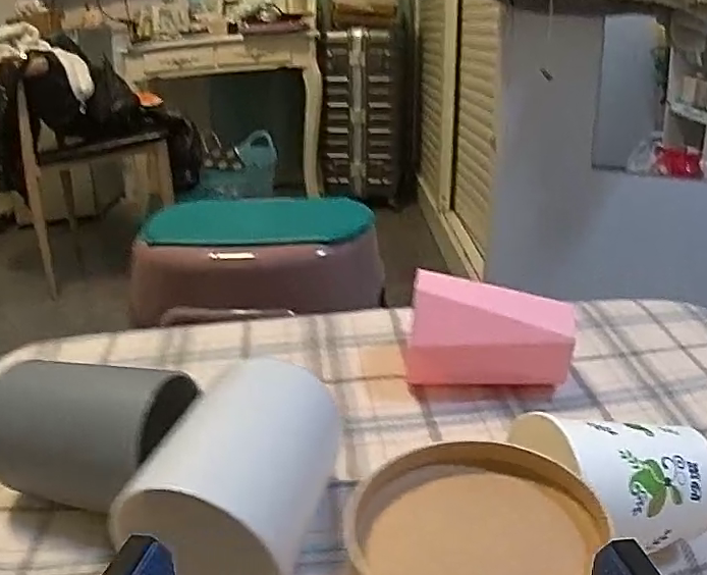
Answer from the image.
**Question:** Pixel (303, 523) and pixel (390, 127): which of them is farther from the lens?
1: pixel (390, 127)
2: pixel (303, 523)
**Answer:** 1

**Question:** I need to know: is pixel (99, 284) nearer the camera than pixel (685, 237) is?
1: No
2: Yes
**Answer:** 1

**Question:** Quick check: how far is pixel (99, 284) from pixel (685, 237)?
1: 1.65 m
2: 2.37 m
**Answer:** 1

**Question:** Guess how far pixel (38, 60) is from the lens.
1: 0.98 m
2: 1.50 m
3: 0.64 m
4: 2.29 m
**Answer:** 2

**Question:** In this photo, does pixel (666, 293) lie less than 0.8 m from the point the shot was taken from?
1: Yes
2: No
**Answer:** 2

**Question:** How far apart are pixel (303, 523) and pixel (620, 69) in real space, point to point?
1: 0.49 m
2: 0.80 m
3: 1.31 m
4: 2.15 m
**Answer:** 3

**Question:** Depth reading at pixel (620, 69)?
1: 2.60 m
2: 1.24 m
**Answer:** 2

